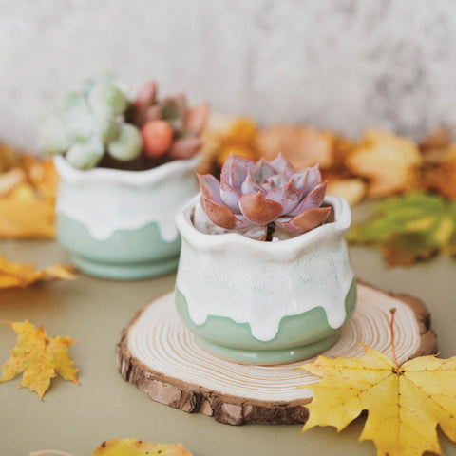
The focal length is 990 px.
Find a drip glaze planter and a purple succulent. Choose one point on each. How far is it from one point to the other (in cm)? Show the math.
Drip glaze planter: pixel (266, 291), depth: about 43.8 cm
Purple succulent: pixel (264, 197), depth: about 44.3 cm
Gap across the image: about 4.2 cm
Depth gap = 44.3 - 43.8 = 0.5 cm
Distance = sqrt(gap across the image^2 + depth gap^2) = sqrt(4.2^2 + 0.5^2) = 4.2 cm
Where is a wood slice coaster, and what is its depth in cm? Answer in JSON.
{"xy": [256, 385], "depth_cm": 43.9}
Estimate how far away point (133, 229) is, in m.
0.557
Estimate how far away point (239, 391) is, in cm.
43.4
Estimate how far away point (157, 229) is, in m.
0.561
